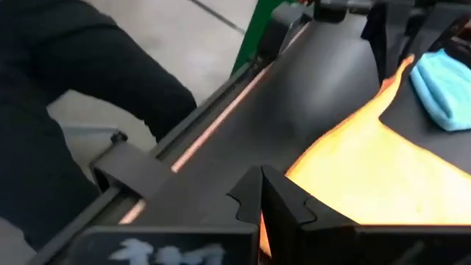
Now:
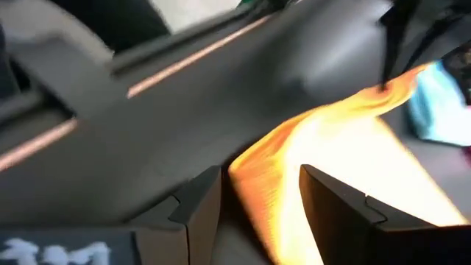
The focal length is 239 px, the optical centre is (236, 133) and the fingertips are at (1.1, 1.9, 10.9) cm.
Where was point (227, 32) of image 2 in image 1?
[237, 92]
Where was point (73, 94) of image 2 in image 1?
[136, 182]
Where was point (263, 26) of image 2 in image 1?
[265, 77]
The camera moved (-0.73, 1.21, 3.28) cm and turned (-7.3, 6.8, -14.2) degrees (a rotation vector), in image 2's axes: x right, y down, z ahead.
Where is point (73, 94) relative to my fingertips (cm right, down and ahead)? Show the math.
Same point in image 1: (136, 182)
Lens distortion: small
With the camera's turn undone = (136, 182) rotated by (7.3, -6.8, 14.2) degrees = (97, 122)
Disparity in y = 122 - 94 = 28 px
Pixels from centre = 122 - 133 = -11 px
Depth = (focal length * move down - pixels from centre * move ahead) / disparity = (239 * 1.21 - (-11) * 3.28) / 28 = (289.19 - (-36.08)) / 28 = 325.27 / 28 = 11.6 cm
Right of the camera = (x - centre x) * depth / focal length = (73 - 236) * 11.6 / 239 = -7.9 cm
Down from the camera = (y - centre y) * depth / focal length = (94 - 133) * 11.6 / 239 = -1.9 cm
Offset = (right, down, depth) - fingertips = (-7.9, -1.9, 11.6) - (1.1, 1.9, 10.9) = (-9.0, -3.8, 0.7) cm
Between the fingers? no
